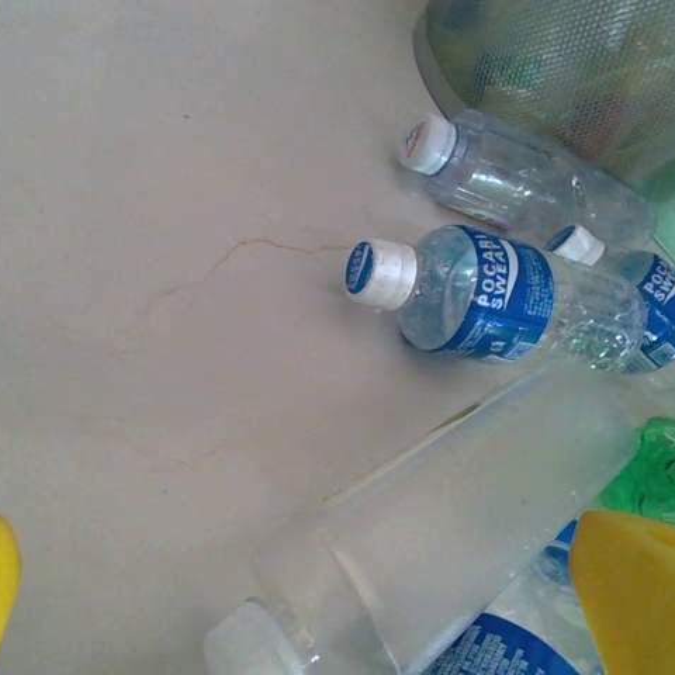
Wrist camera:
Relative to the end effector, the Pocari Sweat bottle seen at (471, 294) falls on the right.
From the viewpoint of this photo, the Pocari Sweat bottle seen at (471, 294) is 239 mm away.
